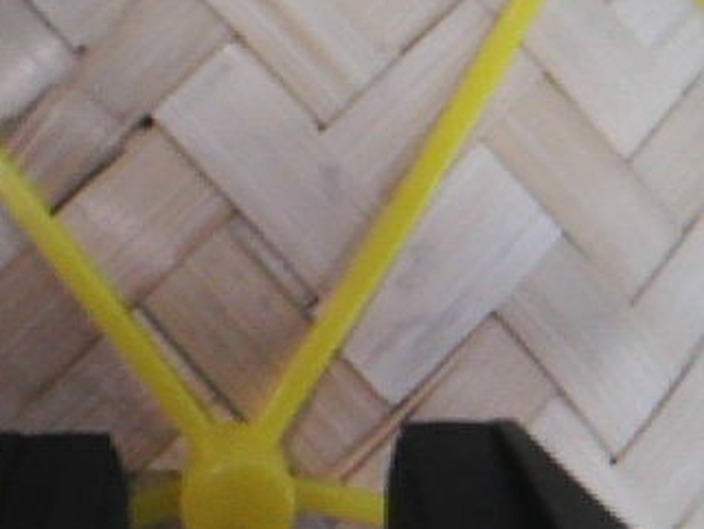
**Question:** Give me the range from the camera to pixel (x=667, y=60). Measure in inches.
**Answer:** 6.4 inches

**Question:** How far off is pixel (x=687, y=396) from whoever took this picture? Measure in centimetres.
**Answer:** 16.2 centimetres

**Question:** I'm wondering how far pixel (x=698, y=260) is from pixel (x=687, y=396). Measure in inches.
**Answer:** 0.8 inches

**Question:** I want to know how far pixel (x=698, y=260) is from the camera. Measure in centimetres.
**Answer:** 16.2 centimetres

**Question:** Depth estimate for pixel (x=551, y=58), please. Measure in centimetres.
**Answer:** 15.6 centimetres

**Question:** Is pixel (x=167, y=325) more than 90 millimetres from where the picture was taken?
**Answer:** yes

